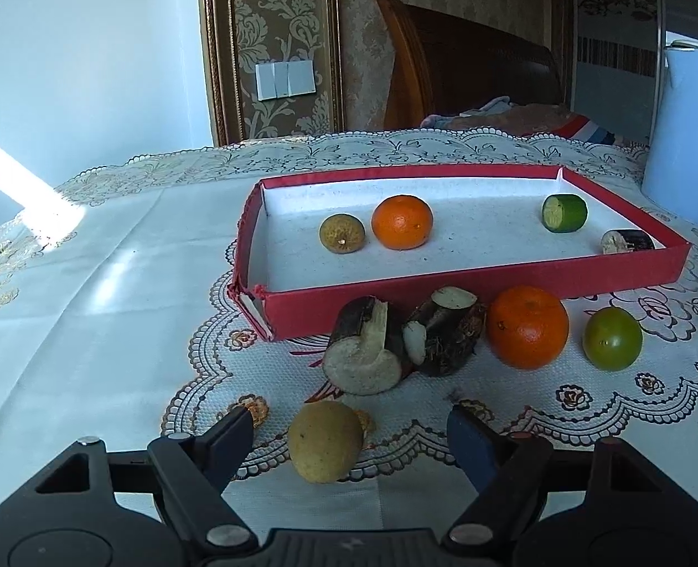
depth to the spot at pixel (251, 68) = 84.0 cm
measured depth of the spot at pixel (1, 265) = 32.7 cm
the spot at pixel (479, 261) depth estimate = 28.0 cm
